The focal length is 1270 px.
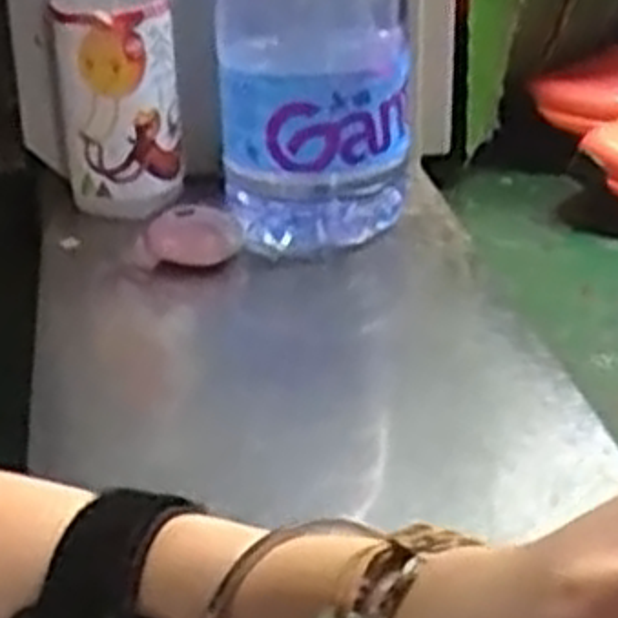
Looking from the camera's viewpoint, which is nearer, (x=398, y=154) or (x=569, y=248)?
(x=398, y=154)

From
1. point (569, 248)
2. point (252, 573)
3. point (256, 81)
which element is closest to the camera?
point (252, 573)

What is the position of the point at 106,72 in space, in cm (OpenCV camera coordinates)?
(-11.2, -13.1, 70.2)

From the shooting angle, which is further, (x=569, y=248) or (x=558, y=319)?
(x=569, y=248)

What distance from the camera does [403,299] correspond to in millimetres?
667

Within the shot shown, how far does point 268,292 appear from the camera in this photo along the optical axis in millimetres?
685

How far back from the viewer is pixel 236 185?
692 millimetres

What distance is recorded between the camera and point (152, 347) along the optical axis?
2.459ft

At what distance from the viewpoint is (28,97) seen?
77.0cm

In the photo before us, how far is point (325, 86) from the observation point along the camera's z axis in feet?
2.179

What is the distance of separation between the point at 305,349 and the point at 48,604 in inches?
17.73

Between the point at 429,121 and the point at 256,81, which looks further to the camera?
the point at 429,121

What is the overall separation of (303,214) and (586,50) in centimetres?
30.8

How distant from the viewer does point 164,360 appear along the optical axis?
745mm

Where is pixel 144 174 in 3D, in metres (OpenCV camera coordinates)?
(-0.094, -0.077, 0.723)

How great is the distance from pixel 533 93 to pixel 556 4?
0.059 metres

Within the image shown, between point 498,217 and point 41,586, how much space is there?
1.920 ft

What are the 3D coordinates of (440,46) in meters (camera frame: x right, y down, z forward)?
(0.077, -0.155, 0.772)

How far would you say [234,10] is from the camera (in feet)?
2.198

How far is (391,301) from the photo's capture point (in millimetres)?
672

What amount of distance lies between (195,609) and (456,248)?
0.482 meters

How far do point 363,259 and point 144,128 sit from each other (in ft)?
0.476

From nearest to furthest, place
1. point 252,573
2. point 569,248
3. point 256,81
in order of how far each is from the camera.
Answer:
point 252,573, point 256,81, point 569,248
